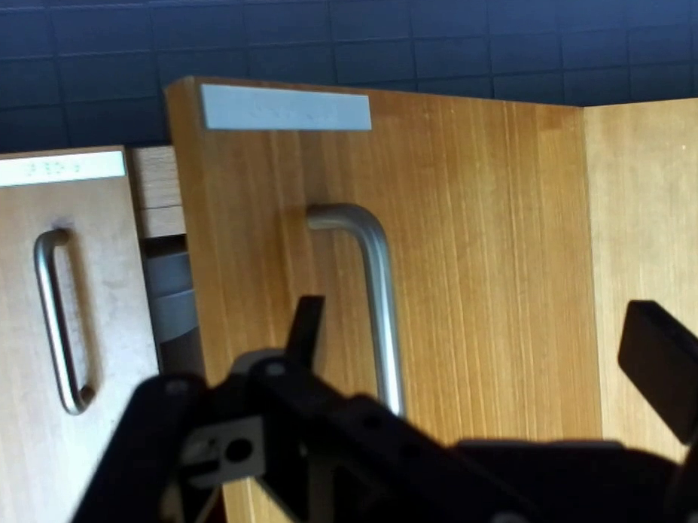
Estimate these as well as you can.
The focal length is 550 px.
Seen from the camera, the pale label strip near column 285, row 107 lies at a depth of 19.7 cm.
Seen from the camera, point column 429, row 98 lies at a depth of 25.6 cm.
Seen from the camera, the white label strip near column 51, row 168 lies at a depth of 32.7 cm.
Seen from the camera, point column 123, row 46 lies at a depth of 61.2 cm.
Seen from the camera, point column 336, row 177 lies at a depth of 21.4 cm.
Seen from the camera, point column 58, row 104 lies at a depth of 60.9 cm.
